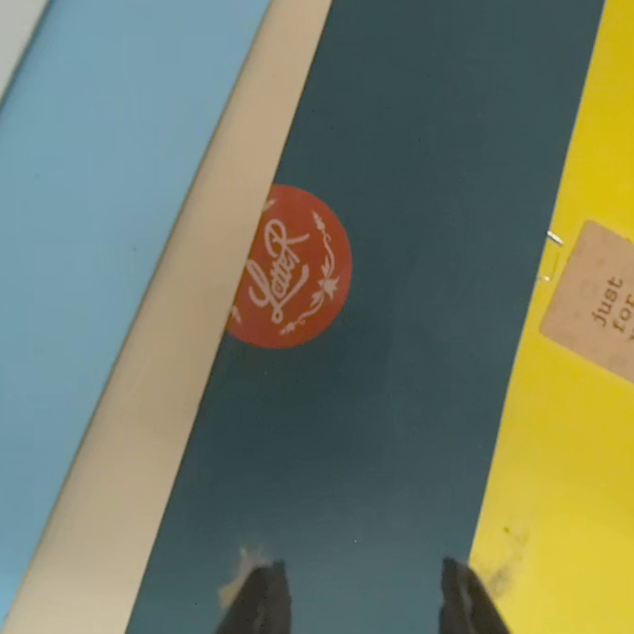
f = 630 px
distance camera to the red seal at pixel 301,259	13cm
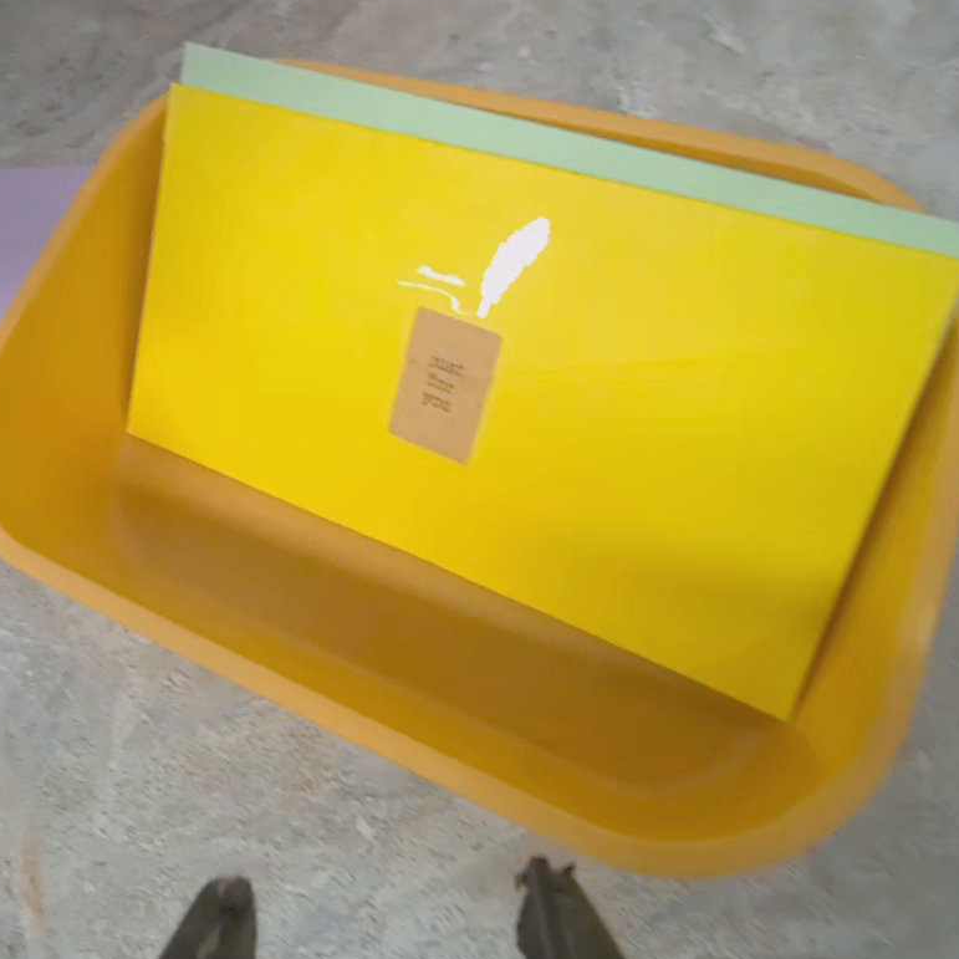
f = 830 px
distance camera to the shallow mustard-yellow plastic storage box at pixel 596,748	23cm
